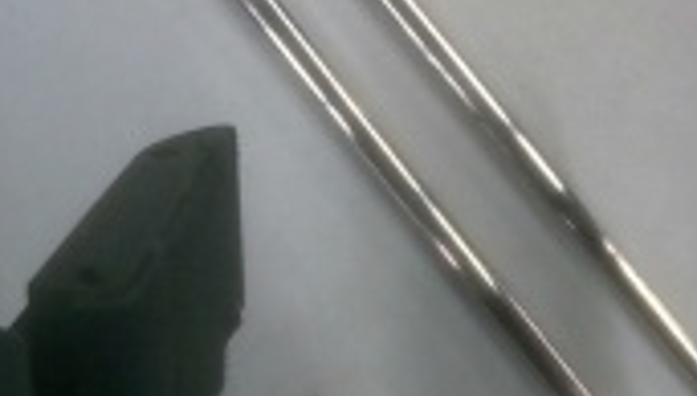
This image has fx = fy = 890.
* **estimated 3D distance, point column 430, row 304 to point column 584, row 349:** 0.025 m
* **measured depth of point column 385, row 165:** 0.141 m
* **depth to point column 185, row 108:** 0.143 m
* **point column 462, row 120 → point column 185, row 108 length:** 0.044 m
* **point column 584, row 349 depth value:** 0.140 m
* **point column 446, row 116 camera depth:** 0.141 m
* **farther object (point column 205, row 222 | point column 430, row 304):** point column 430, row 304
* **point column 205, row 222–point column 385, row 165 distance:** 0.054 m
